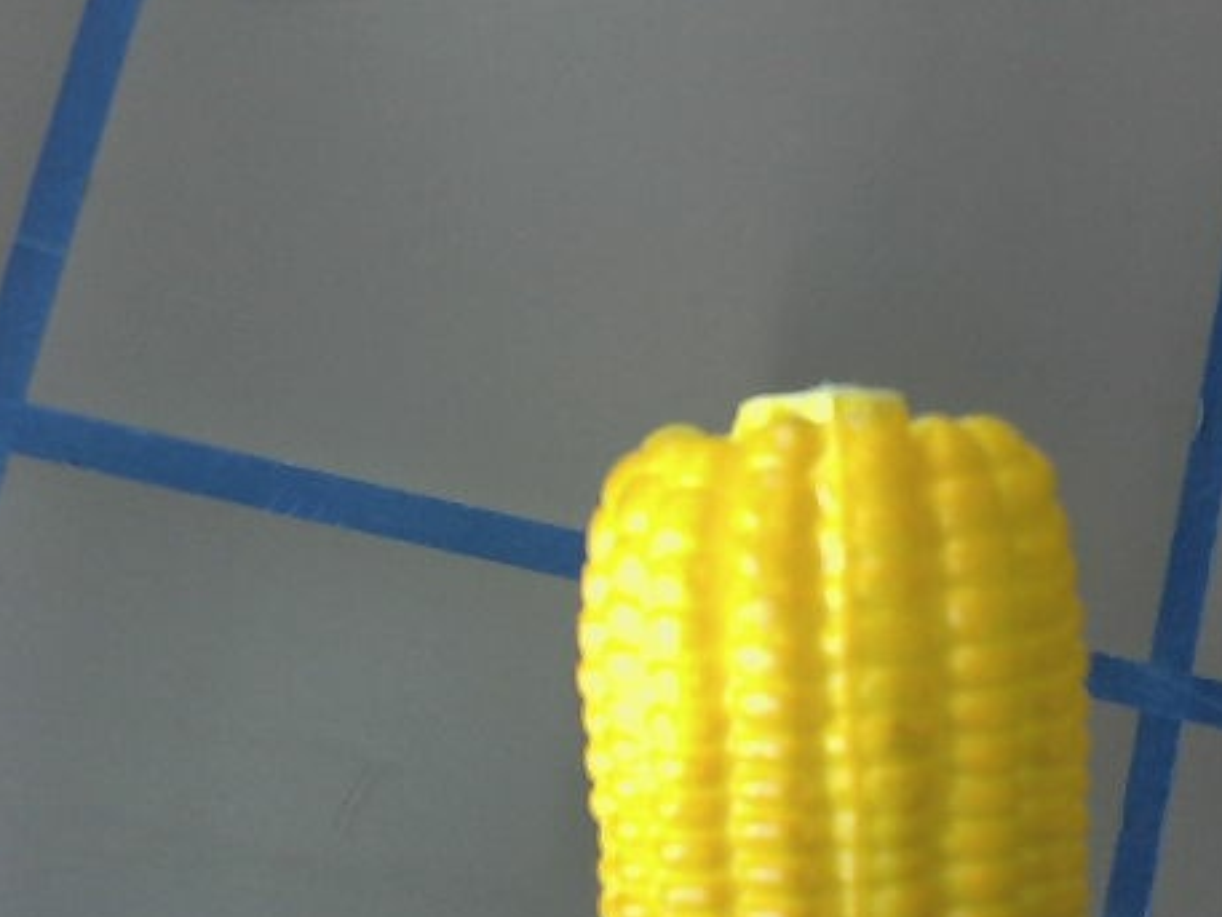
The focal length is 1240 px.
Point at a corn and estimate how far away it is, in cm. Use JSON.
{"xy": [835, 669], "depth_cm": 11.0}
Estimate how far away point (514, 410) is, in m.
0.243
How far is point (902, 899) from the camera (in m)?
0.110
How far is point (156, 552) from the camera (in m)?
0.232
